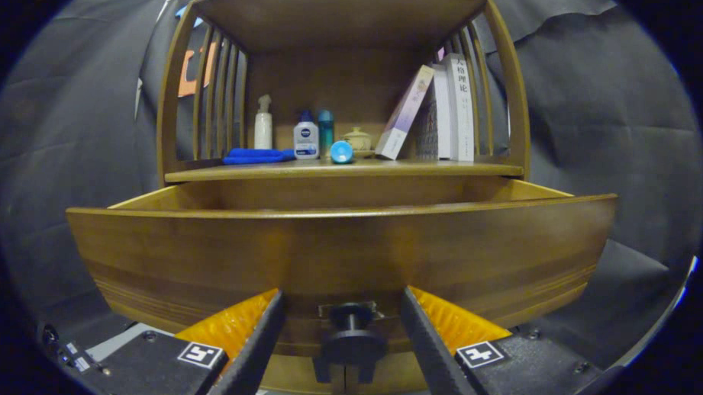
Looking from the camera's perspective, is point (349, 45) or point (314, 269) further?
point (349, 45)

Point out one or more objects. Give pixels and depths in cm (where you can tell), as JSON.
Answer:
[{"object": "drawer", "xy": [340, 253], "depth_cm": 13.5}, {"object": "dark knob", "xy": [352, 342]}, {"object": "countertop", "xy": [348, 168], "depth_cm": 29.6}]

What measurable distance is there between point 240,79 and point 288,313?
665 millimetres

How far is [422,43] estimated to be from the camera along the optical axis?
1.673 ft

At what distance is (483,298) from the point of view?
0.154 m

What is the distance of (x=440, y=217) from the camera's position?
132 millimetres

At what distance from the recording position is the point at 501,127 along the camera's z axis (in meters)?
0.882

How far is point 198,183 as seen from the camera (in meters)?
0.343

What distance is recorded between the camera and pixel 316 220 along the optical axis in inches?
5.07

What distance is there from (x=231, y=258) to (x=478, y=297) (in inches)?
6.92

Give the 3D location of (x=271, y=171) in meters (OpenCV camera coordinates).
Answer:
(-0.100, -0.038, 0.293)

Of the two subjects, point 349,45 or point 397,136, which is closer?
point 397,136

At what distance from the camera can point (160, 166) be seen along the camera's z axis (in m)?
0.282

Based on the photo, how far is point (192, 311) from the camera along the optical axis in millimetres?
144

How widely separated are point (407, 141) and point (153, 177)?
1.133m

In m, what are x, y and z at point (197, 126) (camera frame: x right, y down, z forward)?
(-0.286, -0.152, 0.372)

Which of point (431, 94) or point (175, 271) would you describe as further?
point (431, 94)

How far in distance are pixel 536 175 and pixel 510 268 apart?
83.0 cm
